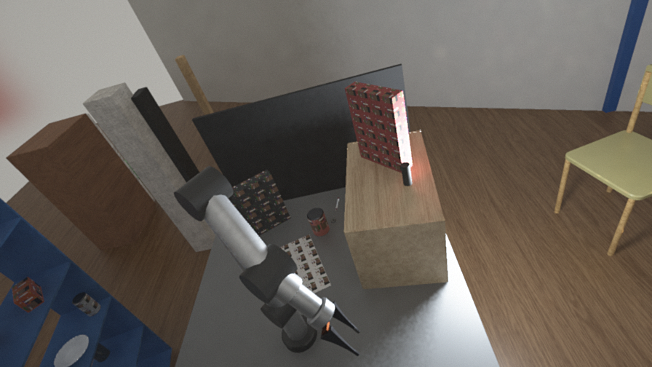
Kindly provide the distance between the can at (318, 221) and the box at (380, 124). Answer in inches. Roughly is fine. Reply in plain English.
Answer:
A straight line from the can at (318, 221) to the box at (380, 124) would be 20 inches long.
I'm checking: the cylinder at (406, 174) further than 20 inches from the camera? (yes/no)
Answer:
yes
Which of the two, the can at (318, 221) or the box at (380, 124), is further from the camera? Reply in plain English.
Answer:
Of the can at (318, 221) and the box at (380, 124), the camera is farther from the can.
